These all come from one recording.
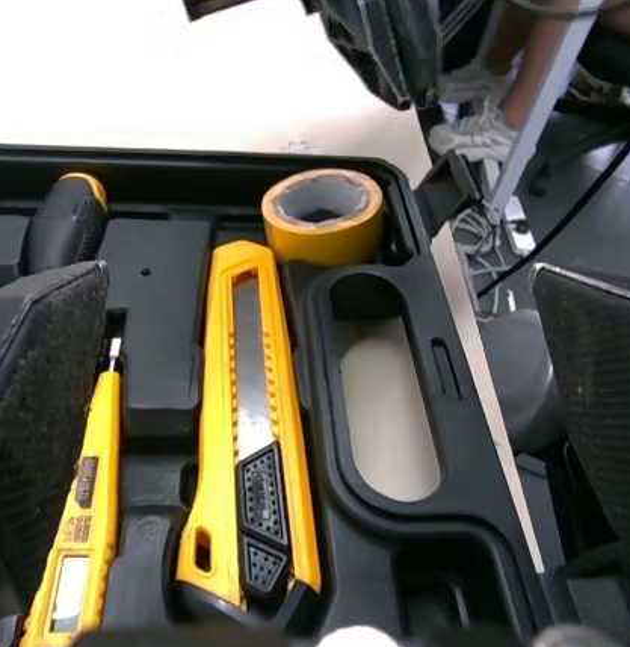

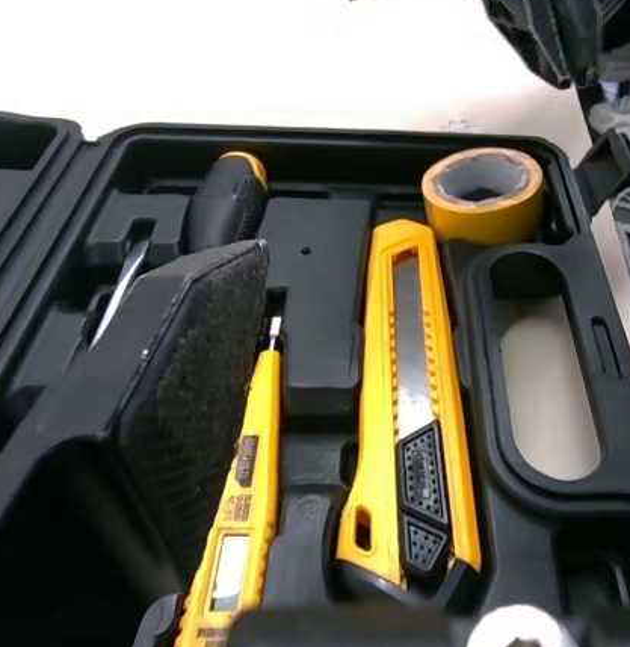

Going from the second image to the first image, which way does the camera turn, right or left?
right
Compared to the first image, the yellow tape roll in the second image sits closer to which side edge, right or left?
right
